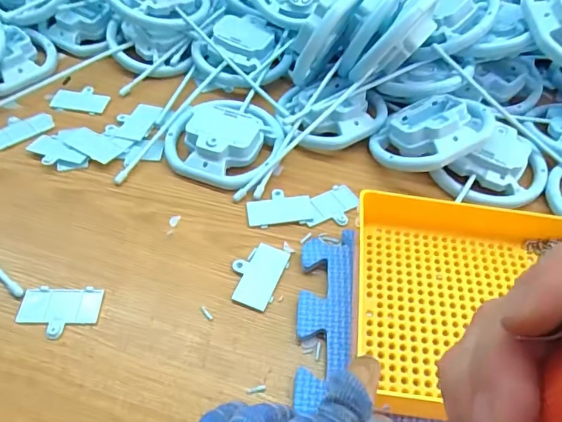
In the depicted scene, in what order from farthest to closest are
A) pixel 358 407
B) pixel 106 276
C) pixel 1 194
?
pixel 1 194
pixel 106 276
pixel 358 407

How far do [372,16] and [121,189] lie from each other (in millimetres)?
266

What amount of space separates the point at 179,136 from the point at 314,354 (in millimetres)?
234

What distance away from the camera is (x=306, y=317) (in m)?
0.319

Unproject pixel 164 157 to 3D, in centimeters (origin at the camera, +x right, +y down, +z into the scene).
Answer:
(-10.5, -4.8, 42.7)

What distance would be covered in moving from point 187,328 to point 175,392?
4.3 cm

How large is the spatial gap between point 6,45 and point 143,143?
0.641 feet

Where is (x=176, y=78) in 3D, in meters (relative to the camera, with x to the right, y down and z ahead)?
(-0.112, -0.142, 0.508)

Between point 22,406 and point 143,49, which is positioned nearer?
point 22,406

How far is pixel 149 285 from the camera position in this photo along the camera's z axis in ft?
1.123

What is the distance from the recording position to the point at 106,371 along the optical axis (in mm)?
300

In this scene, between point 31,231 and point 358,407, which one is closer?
point 358,407

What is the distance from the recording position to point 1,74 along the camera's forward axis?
0.487 m

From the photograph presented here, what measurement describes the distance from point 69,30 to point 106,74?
0.256 ft

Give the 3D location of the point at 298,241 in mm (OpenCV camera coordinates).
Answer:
(14, 24, 371)

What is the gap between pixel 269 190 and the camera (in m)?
0.407

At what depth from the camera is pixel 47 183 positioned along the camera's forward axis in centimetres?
40.6

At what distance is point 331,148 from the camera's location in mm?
433

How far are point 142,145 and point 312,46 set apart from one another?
17.9 cm

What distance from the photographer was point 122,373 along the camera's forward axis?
0.300 metres

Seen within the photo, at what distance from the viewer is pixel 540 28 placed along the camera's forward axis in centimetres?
43.6

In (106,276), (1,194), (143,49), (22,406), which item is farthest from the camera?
(143,49)
